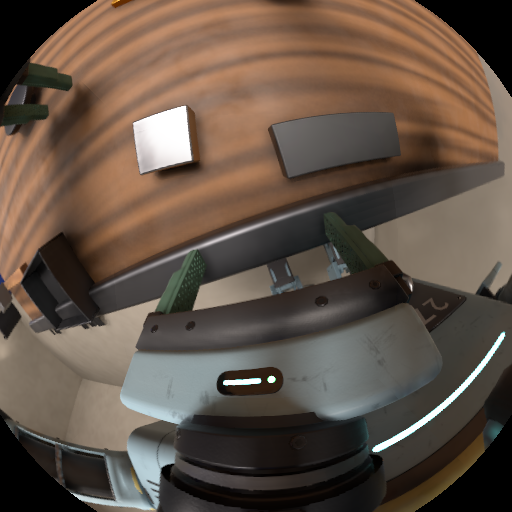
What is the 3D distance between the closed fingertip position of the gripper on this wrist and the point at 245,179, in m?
0.061

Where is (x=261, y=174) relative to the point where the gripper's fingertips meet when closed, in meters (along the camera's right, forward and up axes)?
(0.001, 0.005, 0.063)

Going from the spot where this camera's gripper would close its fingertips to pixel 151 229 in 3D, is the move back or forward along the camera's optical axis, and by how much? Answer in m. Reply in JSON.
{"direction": "forward", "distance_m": 0.020}

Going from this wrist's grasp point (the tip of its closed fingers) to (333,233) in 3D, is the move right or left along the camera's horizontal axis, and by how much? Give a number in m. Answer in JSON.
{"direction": "right", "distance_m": 0.052}

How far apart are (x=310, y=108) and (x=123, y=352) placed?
3043 mm

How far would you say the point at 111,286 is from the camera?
0.175 metres

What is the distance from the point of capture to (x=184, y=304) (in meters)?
0.113

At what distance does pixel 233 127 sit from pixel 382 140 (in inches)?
5.78

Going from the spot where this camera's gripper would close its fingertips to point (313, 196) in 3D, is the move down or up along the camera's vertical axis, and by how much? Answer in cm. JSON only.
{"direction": "up", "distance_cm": 4.5}

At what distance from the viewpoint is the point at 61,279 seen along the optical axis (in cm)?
13.7

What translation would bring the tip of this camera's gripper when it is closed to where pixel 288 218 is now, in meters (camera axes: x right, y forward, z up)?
(0.024, 0.004, 0.020)

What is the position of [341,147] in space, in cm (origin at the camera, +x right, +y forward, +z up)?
(7.6, 13.0, 9.7)

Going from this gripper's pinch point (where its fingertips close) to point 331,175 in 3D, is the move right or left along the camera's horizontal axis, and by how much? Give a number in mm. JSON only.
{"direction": "right", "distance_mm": 73}

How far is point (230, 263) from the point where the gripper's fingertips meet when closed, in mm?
41

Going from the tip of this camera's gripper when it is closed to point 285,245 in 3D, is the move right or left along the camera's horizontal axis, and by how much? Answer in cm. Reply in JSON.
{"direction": "right", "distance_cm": 2.4}

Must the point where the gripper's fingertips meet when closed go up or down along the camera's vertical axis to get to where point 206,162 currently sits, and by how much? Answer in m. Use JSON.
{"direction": "up", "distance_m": 0.073}

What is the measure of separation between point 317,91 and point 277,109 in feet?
0.157

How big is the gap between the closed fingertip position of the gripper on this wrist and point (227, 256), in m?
0.038

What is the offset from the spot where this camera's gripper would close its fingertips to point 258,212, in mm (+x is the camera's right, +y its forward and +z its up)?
(-2, 25, 30)

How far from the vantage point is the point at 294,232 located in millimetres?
164
